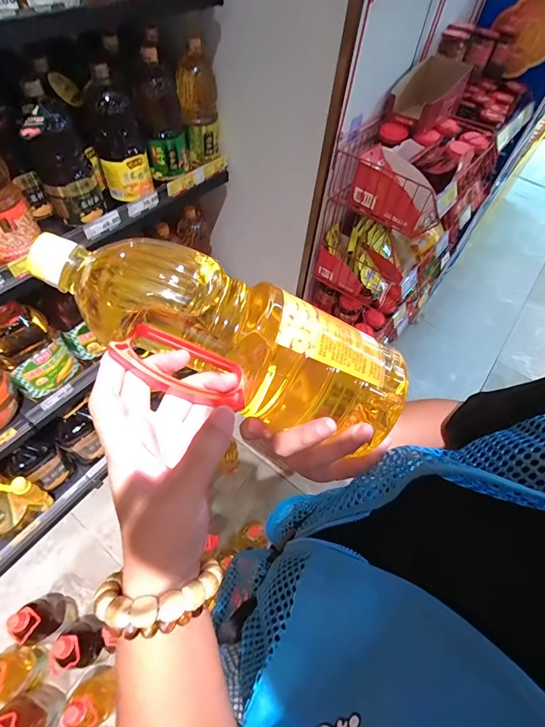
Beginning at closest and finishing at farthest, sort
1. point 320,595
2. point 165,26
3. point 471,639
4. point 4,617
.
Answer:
point 471,639 < point 320,595 < point 165,26 < point 4,617

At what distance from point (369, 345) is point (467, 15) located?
60.79 inches

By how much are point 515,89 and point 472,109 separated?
20.8 centimetres

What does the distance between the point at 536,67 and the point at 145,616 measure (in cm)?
183.2

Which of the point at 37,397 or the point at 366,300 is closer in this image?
the point at 37,397

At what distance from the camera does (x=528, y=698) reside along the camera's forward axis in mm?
162

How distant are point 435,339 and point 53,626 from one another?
205.9cm

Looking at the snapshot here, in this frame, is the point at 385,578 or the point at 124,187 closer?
the point at 385,578

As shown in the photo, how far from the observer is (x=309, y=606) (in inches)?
11.44

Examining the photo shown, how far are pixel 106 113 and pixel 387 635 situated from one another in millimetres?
927

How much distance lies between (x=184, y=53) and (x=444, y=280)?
1.877m

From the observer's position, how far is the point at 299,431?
267 mm

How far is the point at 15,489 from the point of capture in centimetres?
105.2

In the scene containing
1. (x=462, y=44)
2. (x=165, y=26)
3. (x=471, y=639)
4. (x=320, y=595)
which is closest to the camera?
(x=471, y=639)

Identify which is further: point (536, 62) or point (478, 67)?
point (536, 62)

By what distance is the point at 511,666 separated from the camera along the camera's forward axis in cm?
17.5

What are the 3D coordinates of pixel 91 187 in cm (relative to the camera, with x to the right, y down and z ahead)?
(-39.1, -37.8, 78.0)

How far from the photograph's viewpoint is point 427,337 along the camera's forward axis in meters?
2.057

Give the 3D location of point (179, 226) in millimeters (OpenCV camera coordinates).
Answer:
(-299, -443, 1168)

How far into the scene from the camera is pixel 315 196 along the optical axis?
0.975 m

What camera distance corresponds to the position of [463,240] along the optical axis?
191.4cm

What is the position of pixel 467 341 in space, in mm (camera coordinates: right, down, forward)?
(1102, -123, 2046)

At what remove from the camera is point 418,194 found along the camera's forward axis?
2.703 ft
